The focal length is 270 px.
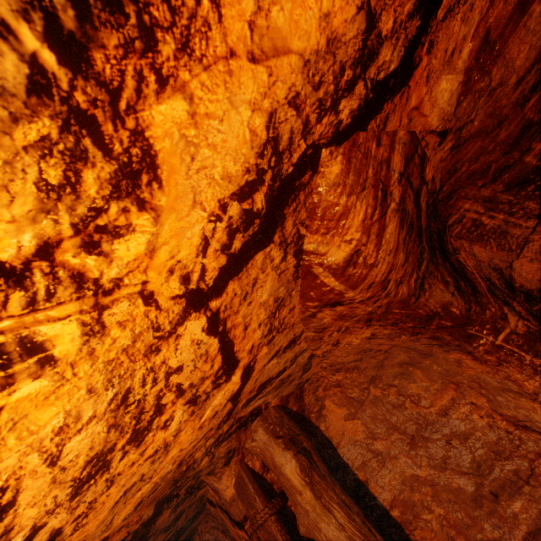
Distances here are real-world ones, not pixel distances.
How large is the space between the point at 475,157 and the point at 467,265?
0.68m

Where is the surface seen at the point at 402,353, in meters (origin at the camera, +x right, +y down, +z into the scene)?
(0.98, 0.62, 2.01)

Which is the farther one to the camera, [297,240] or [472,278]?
[472,278]

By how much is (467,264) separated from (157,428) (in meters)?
2.01

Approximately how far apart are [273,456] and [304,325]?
40.1 inches

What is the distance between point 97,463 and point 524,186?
2.50 metres

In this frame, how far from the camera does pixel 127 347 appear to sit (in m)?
0.89

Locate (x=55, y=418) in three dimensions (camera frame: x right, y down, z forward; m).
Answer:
(-0.63, 0.43, 0.79)

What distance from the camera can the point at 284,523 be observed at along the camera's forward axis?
74.7 inches

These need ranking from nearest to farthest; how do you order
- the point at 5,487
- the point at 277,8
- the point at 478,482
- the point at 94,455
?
the point at 277,8
the point at 5,487
the point at 94,455
the point at 478,482

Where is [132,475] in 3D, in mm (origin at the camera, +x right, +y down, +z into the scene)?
(-614, 911, 1202)

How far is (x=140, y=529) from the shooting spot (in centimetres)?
191

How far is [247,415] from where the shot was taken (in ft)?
6.65

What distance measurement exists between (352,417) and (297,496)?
77 cm

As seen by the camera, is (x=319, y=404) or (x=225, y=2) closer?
(x=225, y=2)

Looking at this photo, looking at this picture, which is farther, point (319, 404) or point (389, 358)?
point (319, 404)

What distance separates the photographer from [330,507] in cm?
173

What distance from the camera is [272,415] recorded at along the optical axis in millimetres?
2100

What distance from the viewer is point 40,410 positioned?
75 centimetres

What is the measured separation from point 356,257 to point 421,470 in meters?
1.86

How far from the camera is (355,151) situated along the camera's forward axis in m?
1.04

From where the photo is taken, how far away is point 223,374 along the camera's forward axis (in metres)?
1.31

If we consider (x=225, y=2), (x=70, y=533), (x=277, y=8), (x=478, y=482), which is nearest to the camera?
(x=225, y=2)
